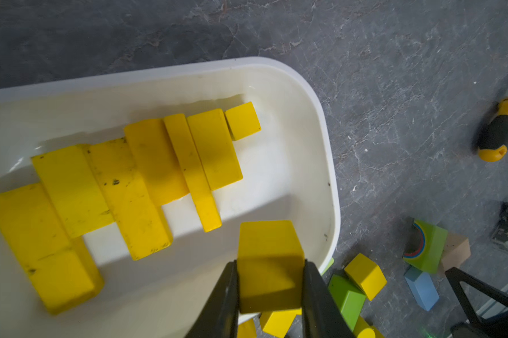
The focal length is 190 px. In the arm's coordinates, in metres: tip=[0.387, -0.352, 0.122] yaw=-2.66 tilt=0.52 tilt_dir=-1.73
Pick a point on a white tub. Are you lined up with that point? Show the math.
White tub: pixel (318, 118)
Spot straight below the gripper: (269, 274)
Gap right in the picture ≈ 0.051 m
Gap up in the picture ≈ 0.080 m
Picture right, in the arm's axes = (cos(yaw), sin(yaw)) = (cos(-2.66), sin(-2.66)) = (-0.886, -0.463)
Picture up, in the arm's axes = (-sin(yaw), cos(yaw)) = (0.463, -0.886)
Move = gap right × picture right + gap up × picture up = 0.051 × (-0.886, -0.463) + 0.080 × (0.463, -0.886) = (-0.008, -0.094) m
New position = tip + move = (0.387, -0.352) + (-0.008, -0.094) = (0.379, -0.446) m
Distance to move = √((-0.008)² + (-0.094)²) = 0.094 m
Lined up (within 0.02 m)? 0.094 ≥ 0.02, so no
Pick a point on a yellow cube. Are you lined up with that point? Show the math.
Yellow cube: pixel (269, 242)
Spot straight below the gripper: (269, 274)
Gap right in the picture ≈ 0.000 m
Gap up in the picture ≈ 0.015 m
Picture right, in the arm's axes = (cos(yaw), sin(yaw)) = (cos(-2.66), sin(-2.66)) = (-0.886, -0.463)
Picture up, in the arm's axes = (-sin(yaw), cos(yaw)) = (0.463, -0.886)
Move = gap right × picture right + gap up × picture up = 0.000 × (-0.886, -0.463) + 0.015 × (0.463, -0.886) = (0.007, -0.013) m
New position = tip + move = (0.387, -0.352) + (0.007, -0.013) = (0.394, -0.365) m
Distance to move = √(0.007² + (-0.013)²) = 0.015 m
Lined up (within 0.02 m)? 0.015 < 0.02, so yes
